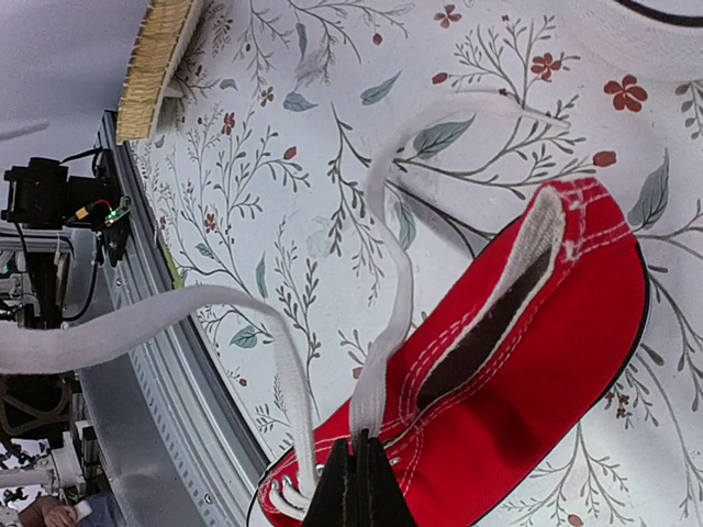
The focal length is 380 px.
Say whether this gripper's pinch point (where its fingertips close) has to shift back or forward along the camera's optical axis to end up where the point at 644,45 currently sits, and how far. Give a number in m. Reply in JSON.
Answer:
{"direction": "back", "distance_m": 0.018}

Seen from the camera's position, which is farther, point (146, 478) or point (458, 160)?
point (146, 478)

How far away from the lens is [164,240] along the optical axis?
327 millimetres

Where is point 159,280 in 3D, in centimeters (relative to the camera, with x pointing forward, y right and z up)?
(34.4, -19.5, -2.0)

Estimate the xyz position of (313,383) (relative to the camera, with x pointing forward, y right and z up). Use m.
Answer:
(0.202, -0.022, -0.069)

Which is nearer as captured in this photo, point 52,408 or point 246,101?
point 246,101

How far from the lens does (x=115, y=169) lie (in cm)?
42.9

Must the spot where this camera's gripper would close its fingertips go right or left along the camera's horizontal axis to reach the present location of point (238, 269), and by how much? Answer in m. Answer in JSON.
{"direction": "left", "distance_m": 0.078}

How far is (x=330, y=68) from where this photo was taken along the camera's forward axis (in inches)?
7.84

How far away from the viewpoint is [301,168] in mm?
211

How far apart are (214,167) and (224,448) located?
0.22 metres

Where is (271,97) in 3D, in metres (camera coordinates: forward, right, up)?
(0.231, -0.054, 0.110)

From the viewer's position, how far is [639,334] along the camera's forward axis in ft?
0.28

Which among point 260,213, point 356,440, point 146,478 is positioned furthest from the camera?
point 146,478

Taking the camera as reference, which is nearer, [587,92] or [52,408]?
[587,92]

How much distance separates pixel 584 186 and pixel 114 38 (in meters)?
0.68

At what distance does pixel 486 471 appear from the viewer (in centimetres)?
10.5

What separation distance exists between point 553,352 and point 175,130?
0.36 m

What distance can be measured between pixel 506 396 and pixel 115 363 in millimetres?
506

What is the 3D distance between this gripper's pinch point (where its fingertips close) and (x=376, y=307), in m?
0.09

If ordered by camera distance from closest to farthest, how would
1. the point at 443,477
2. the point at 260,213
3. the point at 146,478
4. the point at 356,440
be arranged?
the point at 356,440 → the point at 443,477 → the point at 260,213 → the point at 146,478

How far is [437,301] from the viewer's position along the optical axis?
15.8cm

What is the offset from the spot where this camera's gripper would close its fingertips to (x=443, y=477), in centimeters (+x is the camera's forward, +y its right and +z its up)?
(1.9, 3.0, -2.3)

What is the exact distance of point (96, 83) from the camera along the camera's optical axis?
484 mm

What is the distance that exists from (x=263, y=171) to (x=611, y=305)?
208 millimetres

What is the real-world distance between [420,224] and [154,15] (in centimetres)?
43.1

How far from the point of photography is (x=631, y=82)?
0.347ft
